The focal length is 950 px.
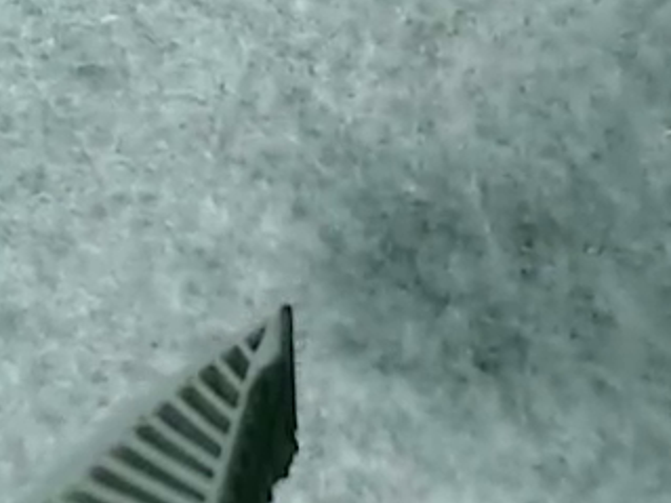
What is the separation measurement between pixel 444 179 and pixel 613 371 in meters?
0.034

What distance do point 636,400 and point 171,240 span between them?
0.065m

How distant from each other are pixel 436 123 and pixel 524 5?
0.019 m

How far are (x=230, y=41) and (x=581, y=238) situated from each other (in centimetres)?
5.2

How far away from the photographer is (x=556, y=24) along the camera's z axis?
11.9 cm

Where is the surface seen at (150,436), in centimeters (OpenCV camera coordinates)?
(-1.8, 1.8, 9.9)

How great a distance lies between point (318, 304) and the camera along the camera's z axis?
127mm

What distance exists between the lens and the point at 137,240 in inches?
4.99

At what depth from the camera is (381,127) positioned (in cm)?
12.3

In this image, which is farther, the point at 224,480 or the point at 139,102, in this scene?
the point at 139,102

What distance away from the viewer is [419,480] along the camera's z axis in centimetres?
13.0

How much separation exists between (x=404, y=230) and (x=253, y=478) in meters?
0.038

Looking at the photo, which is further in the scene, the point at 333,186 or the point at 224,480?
the point at 333,186

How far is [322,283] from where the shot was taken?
126 millimetres

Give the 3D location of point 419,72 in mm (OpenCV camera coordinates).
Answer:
(11, -23, 121)

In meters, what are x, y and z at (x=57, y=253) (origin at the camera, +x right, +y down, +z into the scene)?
(-0.036, 0.000, 0.128)

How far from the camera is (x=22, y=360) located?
0.428 feet

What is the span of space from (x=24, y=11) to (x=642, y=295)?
0.088m

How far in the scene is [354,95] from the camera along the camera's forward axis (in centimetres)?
12.2

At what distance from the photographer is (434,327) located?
4.98 inches
